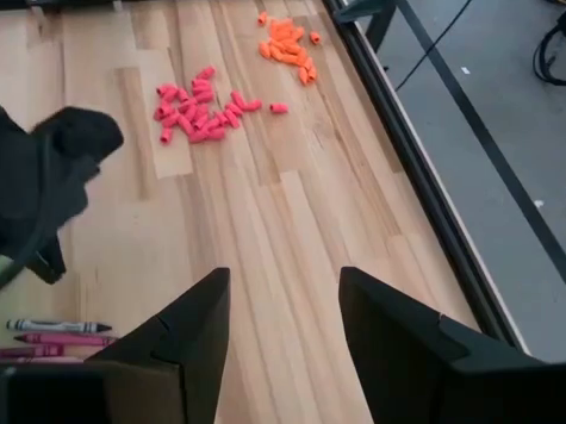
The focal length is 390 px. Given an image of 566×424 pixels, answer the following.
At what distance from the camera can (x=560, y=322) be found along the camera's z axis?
4.563ft

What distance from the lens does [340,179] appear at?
46.5 cm

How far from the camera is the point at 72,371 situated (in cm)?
3.3

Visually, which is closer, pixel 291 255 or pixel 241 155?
pixel 291 255

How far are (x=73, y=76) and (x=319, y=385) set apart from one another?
45.8cm

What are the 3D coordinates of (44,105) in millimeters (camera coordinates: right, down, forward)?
(-286, -128, 440)

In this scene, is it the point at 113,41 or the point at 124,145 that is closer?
the point at 124,145

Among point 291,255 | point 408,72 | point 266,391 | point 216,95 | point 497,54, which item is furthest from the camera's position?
point 497,54

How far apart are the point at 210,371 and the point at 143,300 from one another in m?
0.31

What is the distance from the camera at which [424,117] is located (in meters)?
1.73

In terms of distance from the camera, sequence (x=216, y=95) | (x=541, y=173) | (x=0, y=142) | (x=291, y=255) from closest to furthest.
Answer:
1. (x=0, y=142)
2. (x=291, y=255)
3. (x=216, y=95)
4. (x=541, y=173)

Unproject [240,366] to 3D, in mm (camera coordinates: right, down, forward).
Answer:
(-40, 141, 351)

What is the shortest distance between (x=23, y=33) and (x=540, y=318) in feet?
5.35

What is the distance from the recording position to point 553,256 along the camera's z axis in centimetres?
150.8

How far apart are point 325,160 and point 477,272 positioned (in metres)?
0.20

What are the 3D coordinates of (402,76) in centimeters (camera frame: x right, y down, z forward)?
(54.4, -62.2, 182.8)

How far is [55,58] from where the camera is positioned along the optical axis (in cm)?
47.4

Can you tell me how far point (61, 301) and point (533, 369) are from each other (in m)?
0.39

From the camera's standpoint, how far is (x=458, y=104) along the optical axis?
180.1cm

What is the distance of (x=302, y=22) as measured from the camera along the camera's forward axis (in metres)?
0.58

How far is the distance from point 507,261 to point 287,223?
1323mm

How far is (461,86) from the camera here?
1.86 metres

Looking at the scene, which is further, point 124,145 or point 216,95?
point 216,95
